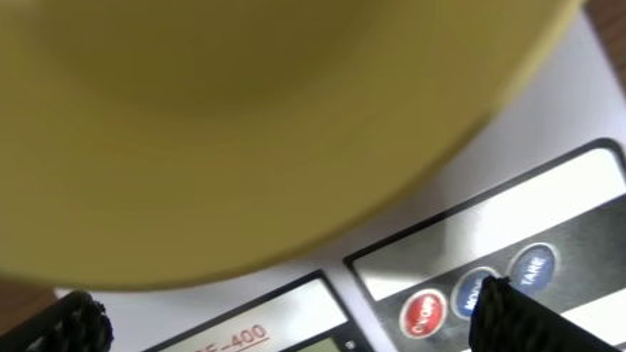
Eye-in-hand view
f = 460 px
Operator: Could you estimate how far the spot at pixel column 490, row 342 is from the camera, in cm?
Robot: Around 9.2 centimeters
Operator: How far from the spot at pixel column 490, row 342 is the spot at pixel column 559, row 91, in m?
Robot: Around 0.056 meters
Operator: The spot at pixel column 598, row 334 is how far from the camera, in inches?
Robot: Around 4.8 inches
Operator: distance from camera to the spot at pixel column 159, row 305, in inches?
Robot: Around 4.9 inches
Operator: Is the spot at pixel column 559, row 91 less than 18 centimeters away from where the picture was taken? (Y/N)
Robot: Y
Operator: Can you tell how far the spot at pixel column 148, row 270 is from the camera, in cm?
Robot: Around 6.3 centimeters
